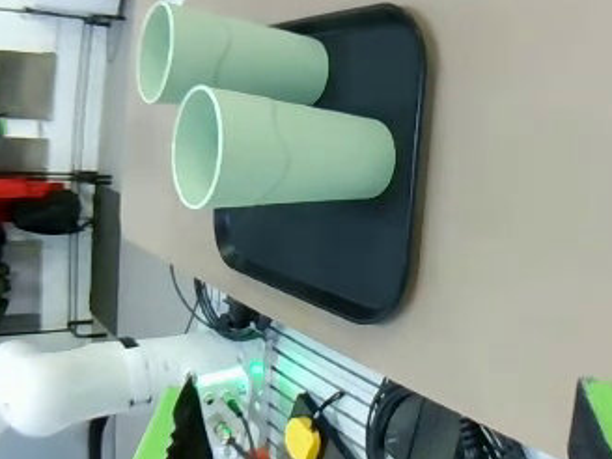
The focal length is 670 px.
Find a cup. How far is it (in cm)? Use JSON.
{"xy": [243, 148], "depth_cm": 44.0}
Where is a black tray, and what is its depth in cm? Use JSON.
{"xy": [334, 254], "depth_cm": 60.2}
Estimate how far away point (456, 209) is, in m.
0.486
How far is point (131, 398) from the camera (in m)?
0.918
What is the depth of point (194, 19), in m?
0.534
